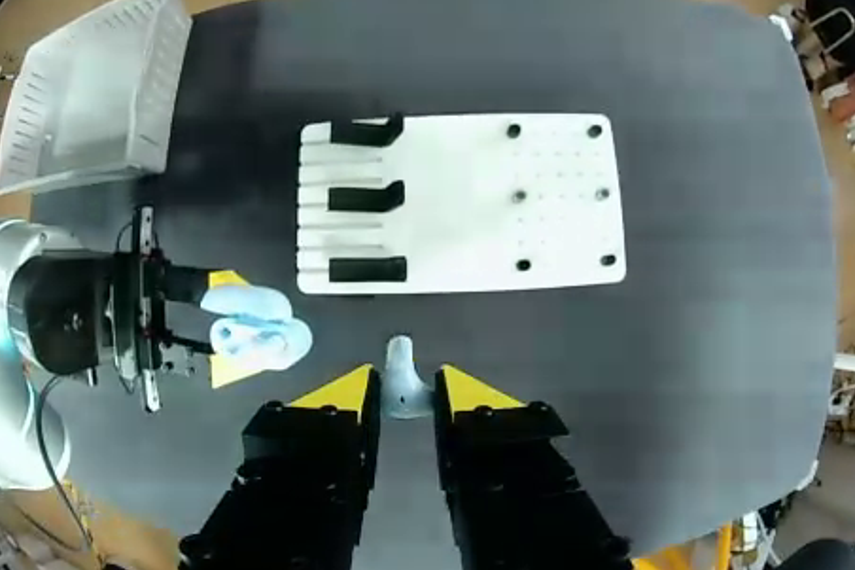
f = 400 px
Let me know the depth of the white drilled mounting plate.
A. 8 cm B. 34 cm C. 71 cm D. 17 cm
B

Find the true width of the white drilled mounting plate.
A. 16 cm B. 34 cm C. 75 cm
A

